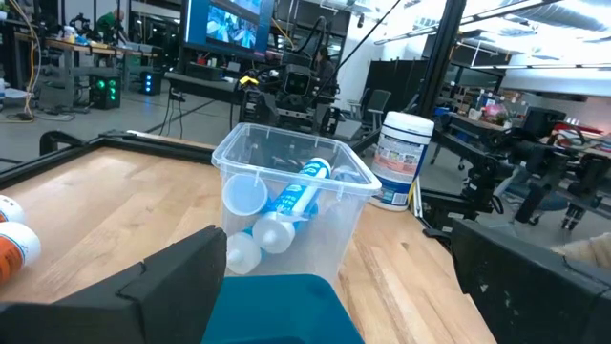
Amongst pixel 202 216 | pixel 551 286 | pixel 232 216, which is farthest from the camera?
pixel 202 216

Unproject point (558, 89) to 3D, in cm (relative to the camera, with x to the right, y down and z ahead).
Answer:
(409.0, -140.2, 498.3)

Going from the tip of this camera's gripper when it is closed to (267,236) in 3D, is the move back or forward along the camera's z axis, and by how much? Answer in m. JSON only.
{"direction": "forward", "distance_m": 0.241}

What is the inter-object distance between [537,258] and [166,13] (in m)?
5.942

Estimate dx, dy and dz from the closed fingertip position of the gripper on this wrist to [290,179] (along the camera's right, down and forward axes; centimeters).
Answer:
(-2.8, -1.5, 21.4)

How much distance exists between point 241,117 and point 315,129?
141 mm

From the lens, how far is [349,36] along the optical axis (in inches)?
204.48

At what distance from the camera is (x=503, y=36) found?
5114 mm

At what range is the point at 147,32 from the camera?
4.841 meters

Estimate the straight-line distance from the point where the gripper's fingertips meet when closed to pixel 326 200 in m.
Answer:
0.230

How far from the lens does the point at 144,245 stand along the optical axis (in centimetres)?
41.2

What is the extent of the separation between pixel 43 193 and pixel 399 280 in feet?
1.861

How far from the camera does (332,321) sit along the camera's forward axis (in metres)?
0.268

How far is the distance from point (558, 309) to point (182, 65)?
1.433m

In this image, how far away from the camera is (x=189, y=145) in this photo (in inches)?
31.96

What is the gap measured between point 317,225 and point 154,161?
530 mm

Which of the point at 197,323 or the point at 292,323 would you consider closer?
the point at 197,323

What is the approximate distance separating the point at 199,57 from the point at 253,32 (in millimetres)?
367

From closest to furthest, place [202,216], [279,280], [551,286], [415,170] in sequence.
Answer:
[551,286], [279,280], [202,216], [415,170]

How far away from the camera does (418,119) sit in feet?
2.225

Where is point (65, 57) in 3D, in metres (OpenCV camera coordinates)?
(-3.072, -1.487, 3.867)

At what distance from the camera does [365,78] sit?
5156 mm

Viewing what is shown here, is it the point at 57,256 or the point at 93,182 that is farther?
the point at 93,182

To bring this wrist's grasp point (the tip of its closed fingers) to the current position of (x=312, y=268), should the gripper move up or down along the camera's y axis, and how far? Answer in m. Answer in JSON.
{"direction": "down", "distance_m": 0.092}

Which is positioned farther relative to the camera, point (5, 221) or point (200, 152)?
point (200, 152)

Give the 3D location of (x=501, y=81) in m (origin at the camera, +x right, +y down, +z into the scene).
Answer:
(3.395, -1.642, 5.371)

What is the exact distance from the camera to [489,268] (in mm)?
85
